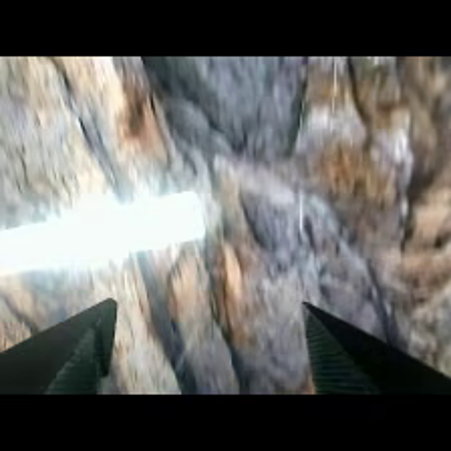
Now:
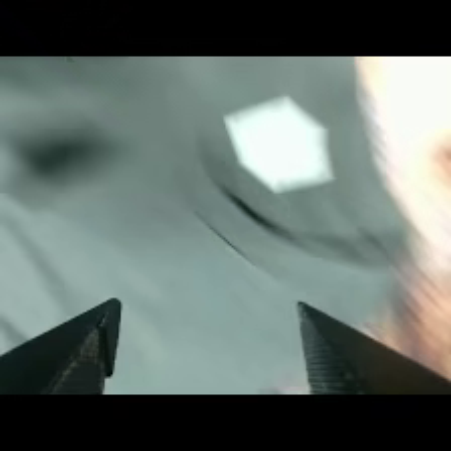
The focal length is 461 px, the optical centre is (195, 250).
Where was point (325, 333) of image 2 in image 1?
on the gripper
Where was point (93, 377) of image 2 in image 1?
on the gripper
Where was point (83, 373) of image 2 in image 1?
on the gripper
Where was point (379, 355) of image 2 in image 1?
on the gripper
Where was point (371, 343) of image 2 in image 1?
on the gripper
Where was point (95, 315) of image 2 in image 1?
on the gripper
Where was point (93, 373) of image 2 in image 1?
on the gripper
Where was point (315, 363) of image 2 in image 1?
on the gripper
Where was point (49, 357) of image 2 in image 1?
on the gripper
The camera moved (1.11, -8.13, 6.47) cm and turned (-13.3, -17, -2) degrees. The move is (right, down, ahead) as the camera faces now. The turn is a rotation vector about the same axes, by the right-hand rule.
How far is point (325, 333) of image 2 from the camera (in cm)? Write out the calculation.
Match in image 1: it moves with the camera, so can't triangulate
Estimated depth ≈ 13.9 cm
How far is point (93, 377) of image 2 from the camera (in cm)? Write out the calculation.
Match in image 1: it moves with the camera, so can't triangulate
Estimated depth ≈ 14.0 cm
